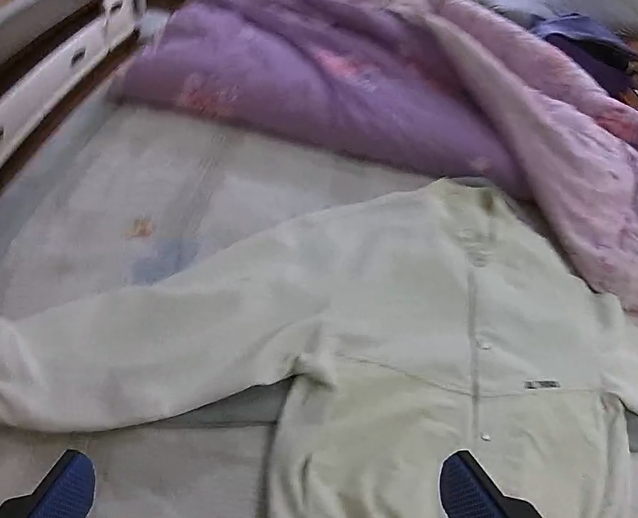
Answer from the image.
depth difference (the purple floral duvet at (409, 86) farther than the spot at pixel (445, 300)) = 9.1 in
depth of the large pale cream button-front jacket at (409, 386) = 20.2 in
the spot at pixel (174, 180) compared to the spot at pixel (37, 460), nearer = the spot at pixel (37, 460)
